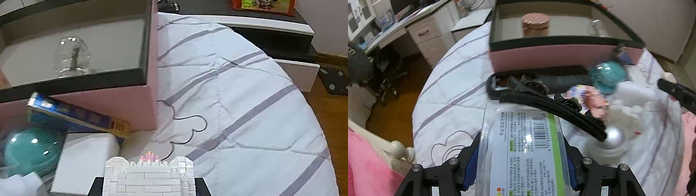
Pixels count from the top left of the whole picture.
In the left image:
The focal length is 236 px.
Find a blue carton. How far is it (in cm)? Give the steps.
Location: (79, 114)
Edge pixels: (74, 132), (81, 107)
Span in the image = √((81 - 74)² + (132 - 107)²) = 26 px
Real span ≈ 2.0 cm
Distance = focal length · real span / span in the image = 236 · 2.0 / 26 = 18.2 cm
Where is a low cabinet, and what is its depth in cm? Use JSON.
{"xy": [266, 25], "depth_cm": 89.1}
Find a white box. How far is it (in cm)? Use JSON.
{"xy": [85, 170], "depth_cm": 15.5}
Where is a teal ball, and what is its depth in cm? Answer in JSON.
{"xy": [30, 147], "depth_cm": 16.7}
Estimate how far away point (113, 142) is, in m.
0.17
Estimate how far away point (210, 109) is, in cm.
19.6
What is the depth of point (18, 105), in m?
0.17
